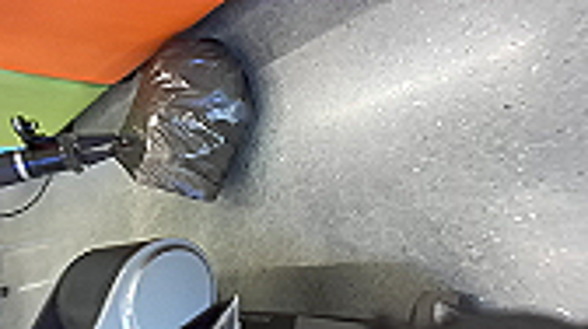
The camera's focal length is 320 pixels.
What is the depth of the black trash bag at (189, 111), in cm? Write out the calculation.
Real size ~ 29.7 cm
Opposite edges: (166, 187), (212, 40)
Size in the image = sqrt((212 - 166)**2 + (187 - 40)**2) = 154 px
Distance from the camera = focal length * real size / size in the image = 320 * 29.7 / 154 = 61.7 cm
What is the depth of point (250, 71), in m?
0.702
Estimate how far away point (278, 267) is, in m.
0.667
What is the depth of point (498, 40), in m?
0.441
